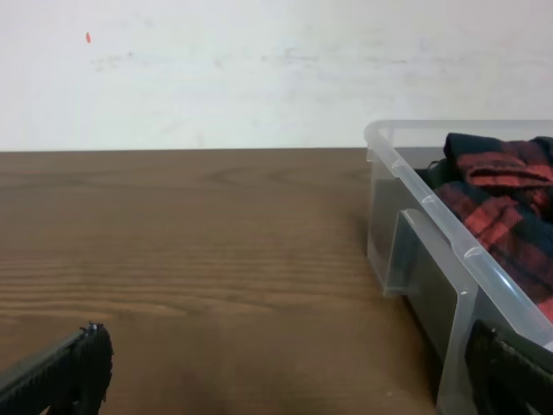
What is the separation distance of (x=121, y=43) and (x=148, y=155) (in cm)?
16.1

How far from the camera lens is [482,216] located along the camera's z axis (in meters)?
0.23

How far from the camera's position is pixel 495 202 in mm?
228

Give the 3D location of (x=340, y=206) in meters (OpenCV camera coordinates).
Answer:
(0.080, -0.001, 0.467)

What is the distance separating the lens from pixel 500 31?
561mm

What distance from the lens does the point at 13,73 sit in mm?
525

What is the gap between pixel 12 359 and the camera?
0.27 meters

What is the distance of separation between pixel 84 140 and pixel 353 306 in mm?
488

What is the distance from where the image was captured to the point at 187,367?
0.889 feet

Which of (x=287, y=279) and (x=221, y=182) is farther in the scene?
(x=221, y=182)

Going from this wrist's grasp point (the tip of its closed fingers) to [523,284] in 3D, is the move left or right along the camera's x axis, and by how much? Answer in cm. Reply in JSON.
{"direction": "right", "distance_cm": 12.6}

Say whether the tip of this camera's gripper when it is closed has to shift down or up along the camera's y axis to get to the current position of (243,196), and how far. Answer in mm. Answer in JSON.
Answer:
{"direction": "up", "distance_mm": 48}

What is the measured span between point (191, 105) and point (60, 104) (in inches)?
7.54

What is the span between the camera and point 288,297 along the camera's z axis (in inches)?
13.09

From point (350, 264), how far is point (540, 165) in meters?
0.18

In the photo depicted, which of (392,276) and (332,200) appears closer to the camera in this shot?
(392,276)

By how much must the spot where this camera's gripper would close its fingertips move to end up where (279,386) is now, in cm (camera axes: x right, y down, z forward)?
(0.2, 9.1, 16.5)

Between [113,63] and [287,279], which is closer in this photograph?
[287,279]

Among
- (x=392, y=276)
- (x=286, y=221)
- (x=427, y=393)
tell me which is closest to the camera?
(x=427, y=393)

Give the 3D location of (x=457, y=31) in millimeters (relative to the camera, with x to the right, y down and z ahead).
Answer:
(273, -264, 555)

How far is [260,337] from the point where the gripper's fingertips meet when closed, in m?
0.21

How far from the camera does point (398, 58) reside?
565 mm

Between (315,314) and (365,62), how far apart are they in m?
0.41

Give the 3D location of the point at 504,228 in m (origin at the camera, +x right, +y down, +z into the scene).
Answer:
(0.132, 0.012, 0.214)

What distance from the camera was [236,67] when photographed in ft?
1.80

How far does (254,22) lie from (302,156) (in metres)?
0.20

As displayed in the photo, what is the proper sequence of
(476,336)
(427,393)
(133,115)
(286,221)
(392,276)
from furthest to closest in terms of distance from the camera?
1. (133,115)
2. (286,221)
3. (392,276)
4. (427,393)
5. (476,336)
